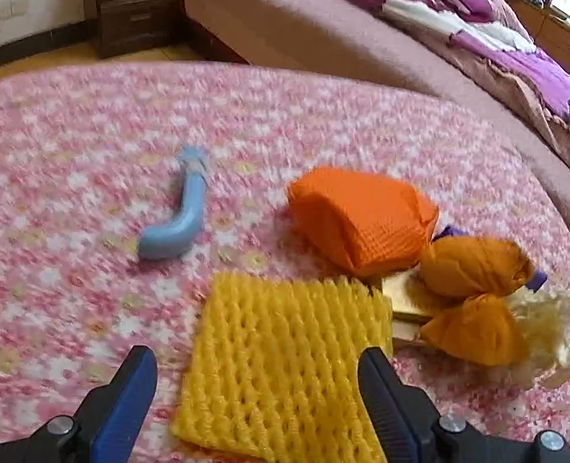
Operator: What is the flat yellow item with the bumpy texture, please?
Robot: A piece of textured cloth
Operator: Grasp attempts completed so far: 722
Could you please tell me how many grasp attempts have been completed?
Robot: 722 grasp attempts
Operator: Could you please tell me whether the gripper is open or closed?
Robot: The gripper is open.
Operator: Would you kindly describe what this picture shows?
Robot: A gripper is held over a pink floral surface with a yellow textured cloth, a curved blue object, a crumpled orange item and some other small things on it.
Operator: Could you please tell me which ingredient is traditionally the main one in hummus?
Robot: Chickpeas
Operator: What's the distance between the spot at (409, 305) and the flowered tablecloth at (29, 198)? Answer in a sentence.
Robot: I'd say 218 millimeters.
